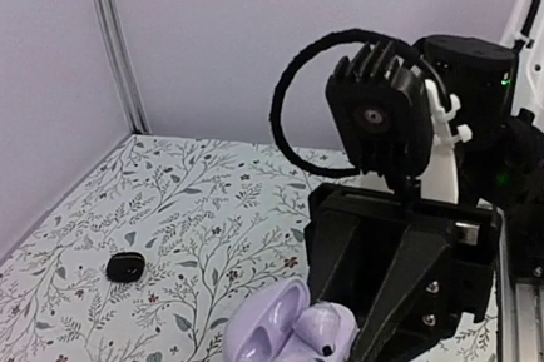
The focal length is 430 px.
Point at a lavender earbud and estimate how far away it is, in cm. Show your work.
Position in the image: (317, 325)
Edge pixels: (303, 312), (335, 337)
Apparent size = √((335 − 303)² + (337 − 312)²) = 41 px
Physical size ≈ 1.4 cm
Depth = focal length × physical size / apparent size = 430 × 1.4 / 41 = 14.7 cm
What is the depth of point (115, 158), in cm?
77.6
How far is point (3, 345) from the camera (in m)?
0.416
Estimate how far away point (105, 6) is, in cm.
74.9
